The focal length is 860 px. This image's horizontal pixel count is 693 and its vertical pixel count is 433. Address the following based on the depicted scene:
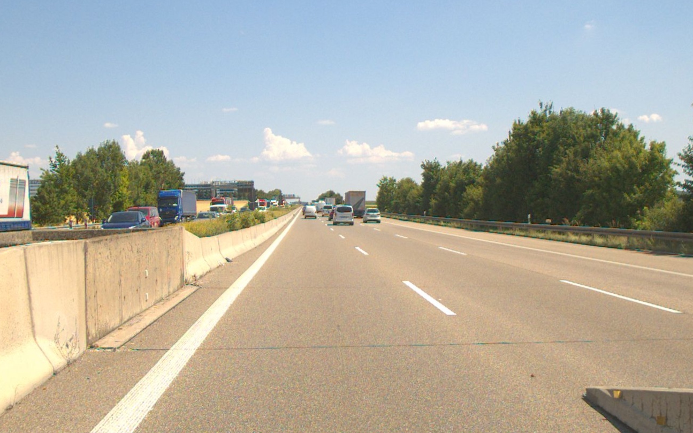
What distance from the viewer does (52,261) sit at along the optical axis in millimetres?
8248

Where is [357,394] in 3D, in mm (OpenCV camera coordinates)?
(96, 1439, 7329)

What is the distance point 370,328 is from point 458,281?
26.9 ft

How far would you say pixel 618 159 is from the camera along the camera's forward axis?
160 feet

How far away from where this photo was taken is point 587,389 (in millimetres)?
7745

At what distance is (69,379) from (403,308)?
23.2 feet

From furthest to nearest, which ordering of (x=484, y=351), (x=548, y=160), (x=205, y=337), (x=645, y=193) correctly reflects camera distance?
1. (x=548, y=160)
2. (x=645, y=193)
3. (x=205, y=337)
4. (x=484, y=351)

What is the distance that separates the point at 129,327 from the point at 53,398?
394 cm

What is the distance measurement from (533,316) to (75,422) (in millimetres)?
8183

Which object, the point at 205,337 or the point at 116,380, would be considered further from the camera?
the point at 205,337

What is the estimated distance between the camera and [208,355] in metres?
9.23

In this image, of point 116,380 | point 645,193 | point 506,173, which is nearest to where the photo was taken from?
point 116,380

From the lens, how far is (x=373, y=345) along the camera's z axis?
10.1 m

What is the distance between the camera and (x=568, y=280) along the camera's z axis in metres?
19.6

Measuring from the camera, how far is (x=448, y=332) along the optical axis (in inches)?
439

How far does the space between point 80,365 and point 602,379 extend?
5.00 meters

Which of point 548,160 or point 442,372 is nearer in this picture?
point 442,372

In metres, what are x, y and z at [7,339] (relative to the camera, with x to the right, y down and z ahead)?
(-2.77, 0.96, 7.01)

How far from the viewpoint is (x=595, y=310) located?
13.9 m

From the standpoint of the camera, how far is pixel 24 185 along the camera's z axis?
143 ft

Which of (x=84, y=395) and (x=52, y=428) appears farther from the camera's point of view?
(x=84, y=395)

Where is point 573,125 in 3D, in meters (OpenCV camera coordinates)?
(15.90, -6.09, 60.99)

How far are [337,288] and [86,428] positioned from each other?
11353 mm
